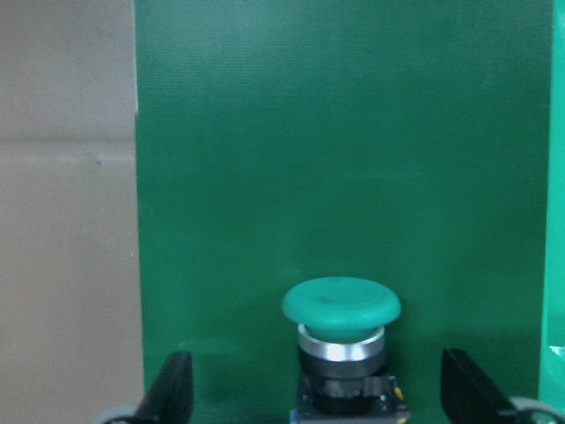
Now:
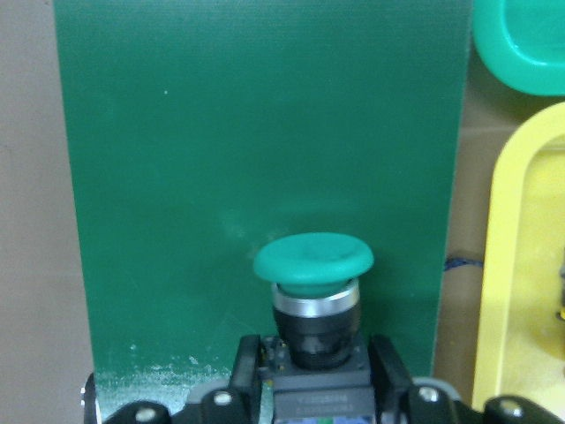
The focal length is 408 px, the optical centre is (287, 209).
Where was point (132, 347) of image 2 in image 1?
out of view
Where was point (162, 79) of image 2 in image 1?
out of view
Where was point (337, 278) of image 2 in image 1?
moved
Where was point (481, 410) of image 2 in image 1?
on the gripper
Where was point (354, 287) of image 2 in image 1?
moved
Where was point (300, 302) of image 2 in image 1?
moved
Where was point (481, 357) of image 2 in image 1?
out of view
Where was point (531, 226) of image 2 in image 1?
out of view
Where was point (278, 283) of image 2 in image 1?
moved
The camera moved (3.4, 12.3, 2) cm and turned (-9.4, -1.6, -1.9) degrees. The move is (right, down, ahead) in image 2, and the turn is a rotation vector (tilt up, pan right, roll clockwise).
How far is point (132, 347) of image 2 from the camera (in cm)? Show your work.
In image 1: out of view, so can't triangulate
Estimated depth: about 17.8 cm
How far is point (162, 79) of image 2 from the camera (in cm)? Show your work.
In image 1: out of view, so can't triangulate
Estimated depth: about 15.0 cm
